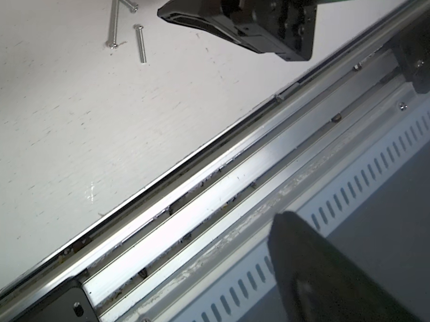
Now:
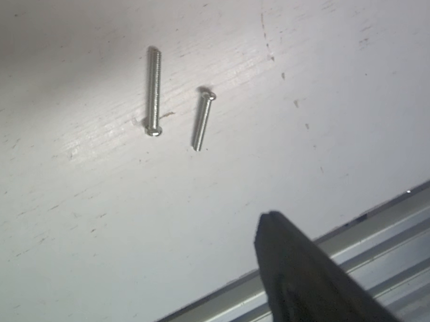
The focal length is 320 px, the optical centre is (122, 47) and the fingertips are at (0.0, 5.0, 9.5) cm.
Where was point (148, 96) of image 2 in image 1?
[111, 24]
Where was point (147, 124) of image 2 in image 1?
[110, 43]
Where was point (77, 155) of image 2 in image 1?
[68, 70]
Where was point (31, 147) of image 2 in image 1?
[40, 65]
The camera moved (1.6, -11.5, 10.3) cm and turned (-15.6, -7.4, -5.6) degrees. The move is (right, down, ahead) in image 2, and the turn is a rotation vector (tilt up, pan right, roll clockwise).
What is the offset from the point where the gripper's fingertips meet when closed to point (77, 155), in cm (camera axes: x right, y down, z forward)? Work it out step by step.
Match in image 1: (68, 70)
Lens distortion: small
With the camera's turn undone = (68, 70) rotated by (15.6, 7.4, 5.6) degrees = (112, -21)
Disparity in y = -21 - 155 = -176 px
Pixels from centre = -21 - 47 = -68 px
Depth = (focal length * move down - pixels from centre * move ahead) / disparity = (320 * (-11.5) - (-68) * 10.3) / (-176) = (-3680 - (-700.4)) / (-176) = -2979.6 / (-176) = 16.9 cm
Right of the camera: about -2.4 cm
Down from the camera: about 5.3 cm
From the fingertips = (right, down, depth) - fingertips = (-2.4, 5.3, 16.9) - (0.0, 5.0, 9.5) = (-2.4, 0.3, 7.4) cm
Is that point where the fingertips would close? no
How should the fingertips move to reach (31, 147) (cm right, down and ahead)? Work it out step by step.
Match in image 1: (40, 65)
Lens distortion: small
With the camera's turn undone = (40, 65) rotated by (15.6, 7.4, 5.6) degrees = (84, -29)
Disparity in y = -29 - 147 = -176 px
Pixels from centre = -29 - 47 = -76 px
Depth = (focal length * move down - pixels from centre * move ahead) / disparity = (320 * (-11.5) - (-76) * 10.3) / (-176) = (-3680 - (-782.8)) / (-176) = -2897.2 / (-176) = 16.5 cm
Right of the camera: about -4.7 cm
Down from the camera: about 4.8 cm
From the fingertips = (right, down, depth) - fingertips = (-4.7, 4.8, 16.5) - (0.0, 5.0, 9.5) = (-4.7, -0.2, 7.0) cm
Is that point where the fingertips would close? no
